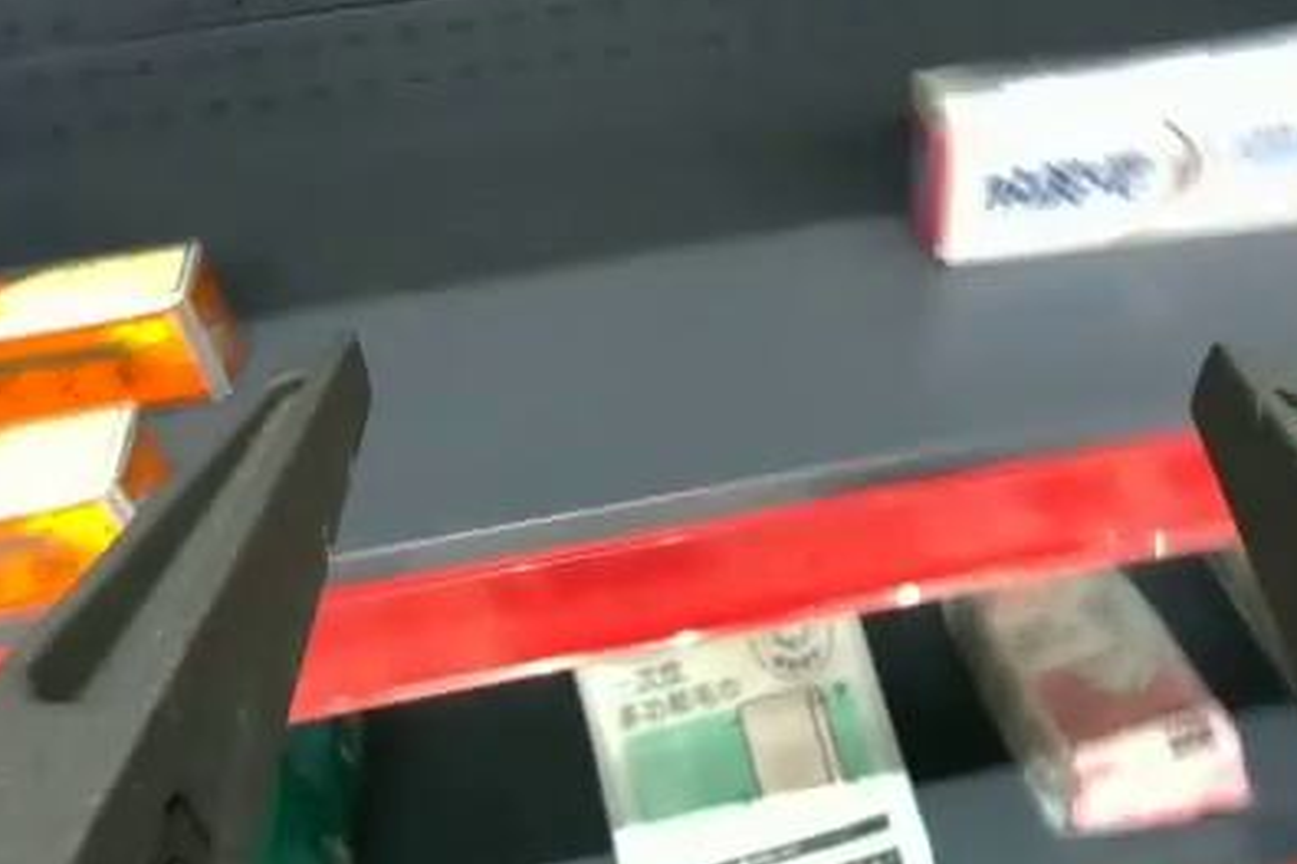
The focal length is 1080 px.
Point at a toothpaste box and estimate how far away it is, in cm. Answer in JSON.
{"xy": [1259, 129], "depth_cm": 38.7}
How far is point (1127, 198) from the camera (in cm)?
39.9
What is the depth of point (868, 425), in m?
0.344
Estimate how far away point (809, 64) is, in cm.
52.4
